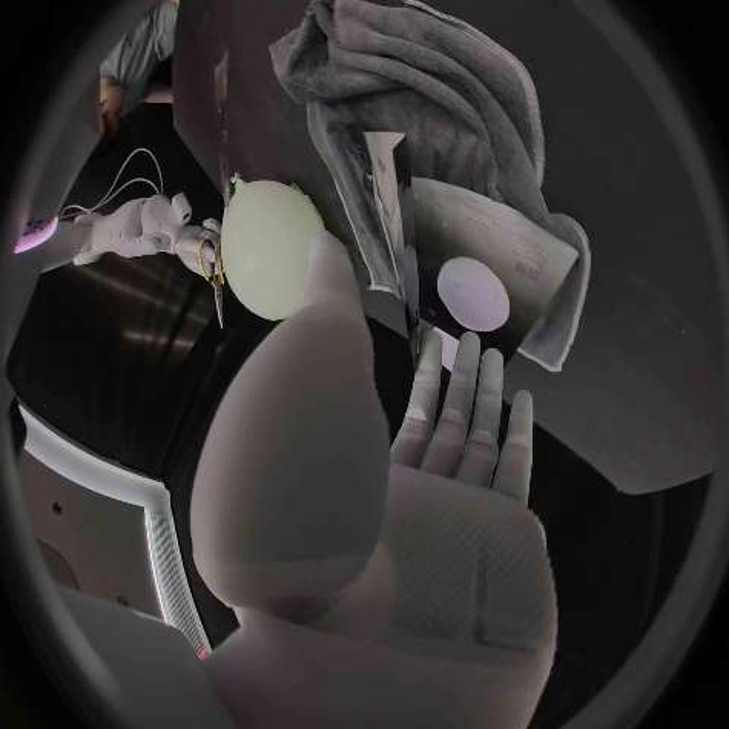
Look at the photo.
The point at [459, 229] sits fifteen centimetres from the camera.
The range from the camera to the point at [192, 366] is one hundred nine centimetres.
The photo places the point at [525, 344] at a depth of seventeen centimetres.
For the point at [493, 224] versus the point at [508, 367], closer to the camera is the point at [493, 224].
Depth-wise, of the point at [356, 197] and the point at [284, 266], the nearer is the point at [356, 197].
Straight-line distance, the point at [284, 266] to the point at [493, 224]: twenty-three centimetres.
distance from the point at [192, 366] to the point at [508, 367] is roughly one hundred fifty-six centimetres
